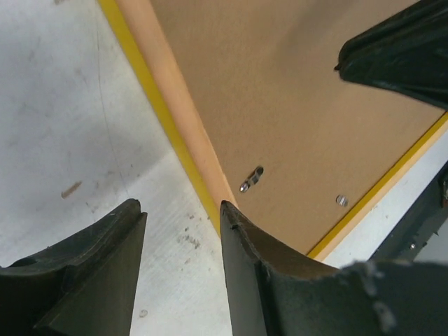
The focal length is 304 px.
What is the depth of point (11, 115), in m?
0.134
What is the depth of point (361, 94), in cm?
25.9
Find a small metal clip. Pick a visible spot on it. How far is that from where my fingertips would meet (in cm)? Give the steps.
Where the fingertips would meet: at (179, 206), depth ≈ 14.9 cm
Small metal clip: at (250, 178), depth ≈ 21.3 cm
Forward = object depth − fingertip depth = 21.3 − 14.9 = 6.4 cm
Right of the fingertips ≈ 4.8 cm
Down from the fingertips ≈ -1.2 cm
Distance = √(forward² + right² + down²) = √(6.4² + 4.8² + (-1.2)²) = 8.1 cm
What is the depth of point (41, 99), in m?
0.138
